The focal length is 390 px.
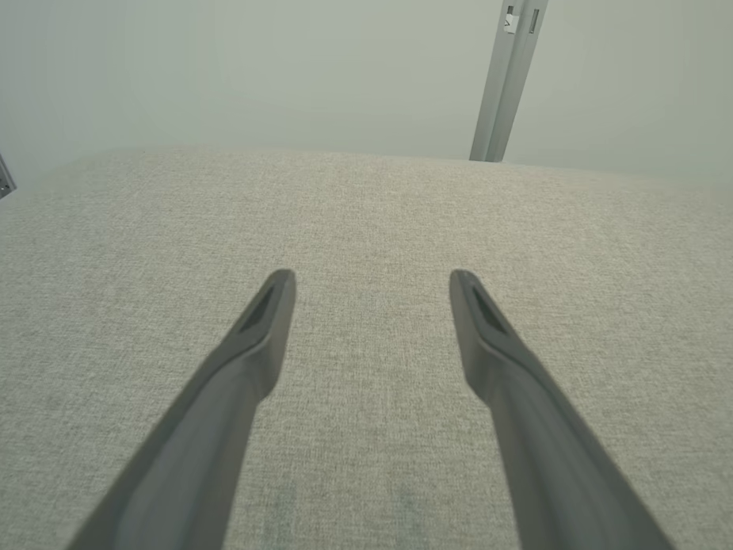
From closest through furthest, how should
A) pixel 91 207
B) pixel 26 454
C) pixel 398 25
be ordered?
1. pixel 26 454
2. pixel 91 207
3. pixel 398 25

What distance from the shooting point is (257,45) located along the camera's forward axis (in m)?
0.619

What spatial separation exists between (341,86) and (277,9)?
15.2cm

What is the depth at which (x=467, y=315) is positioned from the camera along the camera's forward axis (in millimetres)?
90

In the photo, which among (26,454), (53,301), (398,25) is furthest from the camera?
(398,25)

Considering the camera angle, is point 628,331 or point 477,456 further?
point 628,331

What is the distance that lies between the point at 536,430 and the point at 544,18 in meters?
0.733

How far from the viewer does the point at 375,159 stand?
41.8 cm

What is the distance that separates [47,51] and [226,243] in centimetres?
68.2

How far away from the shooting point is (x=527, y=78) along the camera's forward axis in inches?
25.83

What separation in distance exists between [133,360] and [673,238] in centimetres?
39.2

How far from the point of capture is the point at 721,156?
72.9cm

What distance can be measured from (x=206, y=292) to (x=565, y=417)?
21.4 cm

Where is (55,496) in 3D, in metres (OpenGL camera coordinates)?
(-0.126, -0.090, -0.151)

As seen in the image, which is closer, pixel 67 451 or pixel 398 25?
pixel 67 451

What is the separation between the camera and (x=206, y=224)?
0.290 m

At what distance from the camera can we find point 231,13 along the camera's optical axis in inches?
23.19

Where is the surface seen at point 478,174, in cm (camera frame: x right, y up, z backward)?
(11.6, 10.4, -39.7)

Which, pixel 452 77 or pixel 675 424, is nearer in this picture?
pixel 675 424

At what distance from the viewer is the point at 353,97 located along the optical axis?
2.201 feet

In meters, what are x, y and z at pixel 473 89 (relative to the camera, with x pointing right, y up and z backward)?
(0.187, 0.325, -0.661)

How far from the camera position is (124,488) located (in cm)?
5.5

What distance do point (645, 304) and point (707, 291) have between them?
0.186 ft
